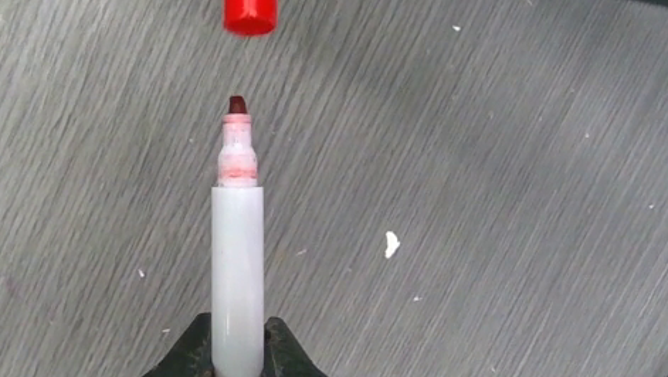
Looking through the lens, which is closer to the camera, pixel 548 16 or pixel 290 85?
pixel 290 85

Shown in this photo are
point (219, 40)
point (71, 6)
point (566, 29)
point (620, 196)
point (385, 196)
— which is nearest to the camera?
point (71, 6)

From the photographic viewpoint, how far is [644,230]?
0.976 ft

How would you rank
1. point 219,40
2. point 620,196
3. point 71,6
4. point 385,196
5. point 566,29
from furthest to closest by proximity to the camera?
point 620,196, point 566,29, point 385,196, point 219,40, point 71,6

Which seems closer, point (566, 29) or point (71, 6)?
point (71, 6)

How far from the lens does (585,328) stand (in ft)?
0.96

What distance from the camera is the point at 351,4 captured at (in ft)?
0.72

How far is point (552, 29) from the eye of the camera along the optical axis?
0.841 ft

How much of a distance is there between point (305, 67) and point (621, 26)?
0.449 ft

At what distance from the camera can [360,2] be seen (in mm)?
221

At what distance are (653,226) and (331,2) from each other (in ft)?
0.61

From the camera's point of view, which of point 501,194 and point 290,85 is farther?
point 501,194

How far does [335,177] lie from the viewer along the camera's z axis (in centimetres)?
22.8

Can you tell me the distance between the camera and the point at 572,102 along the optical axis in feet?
0.88

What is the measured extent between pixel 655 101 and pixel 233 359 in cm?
24.8

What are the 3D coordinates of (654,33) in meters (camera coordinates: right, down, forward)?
(0.129, -0.062, 0.278)

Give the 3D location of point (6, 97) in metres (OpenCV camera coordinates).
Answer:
(-0.099, -0.028, 0.177)

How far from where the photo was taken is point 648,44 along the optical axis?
0.28 meters

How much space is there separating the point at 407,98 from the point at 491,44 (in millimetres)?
39

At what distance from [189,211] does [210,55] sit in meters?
0.05

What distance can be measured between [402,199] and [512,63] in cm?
6.7

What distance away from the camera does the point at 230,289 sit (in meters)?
0.10

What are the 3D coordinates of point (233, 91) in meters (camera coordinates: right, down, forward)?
(-0.034, -0.032, 0.207)
